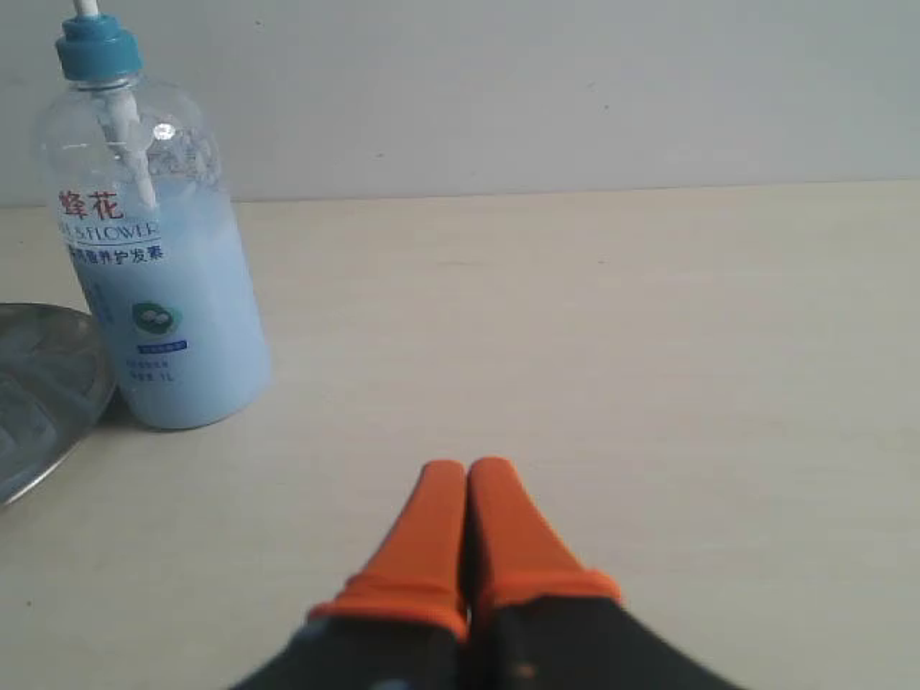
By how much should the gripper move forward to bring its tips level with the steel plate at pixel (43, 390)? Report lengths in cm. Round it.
Approx. 31 centimetres.

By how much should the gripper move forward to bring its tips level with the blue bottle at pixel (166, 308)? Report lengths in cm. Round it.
Approx. 25 centimetres.

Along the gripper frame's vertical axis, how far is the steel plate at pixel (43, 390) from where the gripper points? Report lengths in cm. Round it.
The up/down offset of the steel plate at pixel (43, 390) from the tool axis, in the gripper frame, is 12 centimetres down.

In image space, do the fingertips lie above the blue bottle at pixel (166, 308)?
No.

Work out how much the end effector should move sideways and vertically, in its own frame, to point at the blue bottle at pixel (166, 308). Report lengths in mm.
Move the gripper 150 millimetres left and 50 millimetres down.

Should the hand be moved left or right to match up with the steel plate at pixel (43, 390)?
Confirmed: left.

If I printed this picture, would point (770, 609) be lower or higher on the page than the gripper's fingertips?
Point (770, 609) is lower in the picture.

